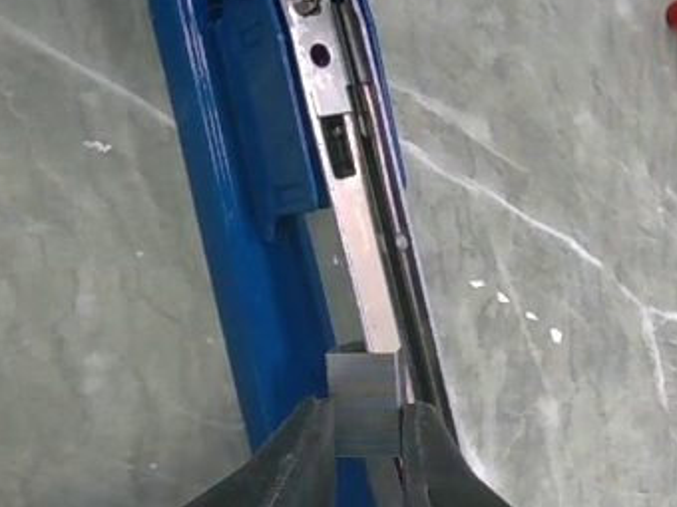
Comparing the surface at (456, 66) with the surface at (435, 390), the nearer to the camera is the surface at (435, 390).
The depth at the surface at (562, 130) is 22.0 centimeters.
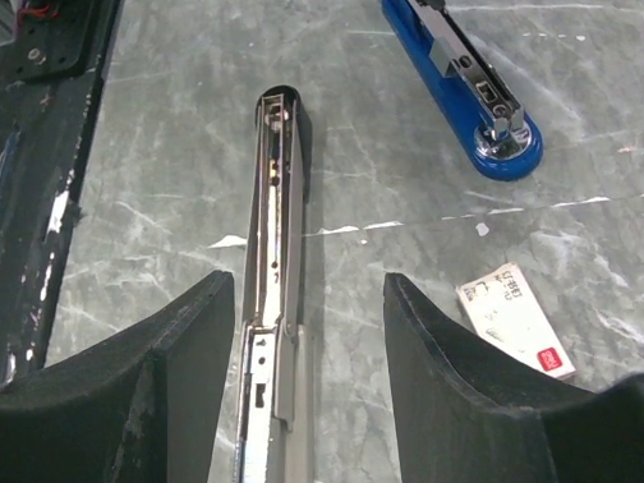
Comparing the surface at (298, 68) with the surface at (598, 199), the nearer to the camera is the surface at (598, 199).
The depth at the surface at (329, 262) is 29.9 centimeters.
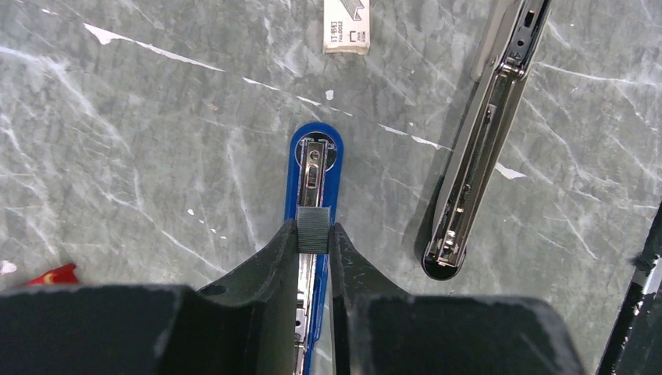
Comparing the surface at (108, 205) with the surface at (246, 292), the nearer to the camera is the surface at (246, 292).
The depth at the surface at (365, 26) is 21.8 centimeters.
